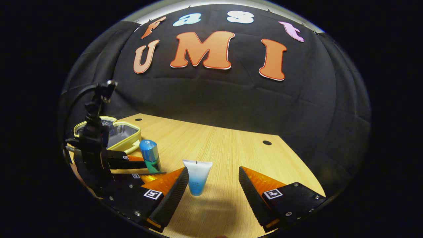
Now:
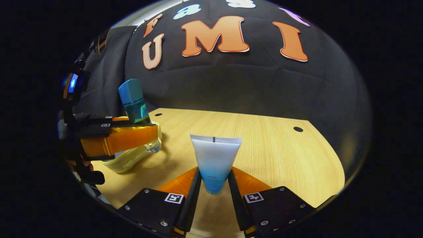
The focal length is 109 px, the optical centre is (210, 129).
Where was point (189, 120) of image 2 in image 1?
[166, 128]
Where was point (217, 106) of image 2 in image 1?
[193, 117]
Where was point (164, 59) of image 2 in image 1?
[153, 66]
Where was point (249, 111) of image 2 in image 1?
[222, 124]
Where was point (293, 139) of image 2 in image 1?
[261, 151]
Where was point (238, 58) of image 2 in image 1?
[219, 74]
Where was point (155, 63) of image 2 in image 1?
[144, 69]
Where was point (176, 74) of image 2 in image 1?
[161, 83]
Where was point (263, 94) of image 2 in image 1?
[237, 109]
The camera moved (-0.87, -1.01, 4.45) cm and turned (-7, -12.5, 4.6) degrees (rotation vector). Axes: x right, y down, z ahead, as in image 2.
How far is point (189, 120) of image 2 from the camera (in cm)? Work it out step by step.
Same point in image 1: (166, 128)
Lens distortion: small
With the camera's turn undone = (166, 128) rotated by (7, 12.5, -4.6) degrees = (191, 117)
Disparity in y = 117 − 120 = -3 px, too small to triangulate
Depth by eye ≈ 56.6 cm
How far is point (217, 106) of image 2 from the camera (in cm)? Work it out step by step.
Same point in image 1: (193, 117)
Lens distortion: small
With the camera's turn undone = (193, 117) rotated by (7, 12.5, -4.6) degrees = (215, 104)
Disparity in x = 215 − 217 = -2 px, too small to triangulate
Depth by eye ≈ 63.5 cm
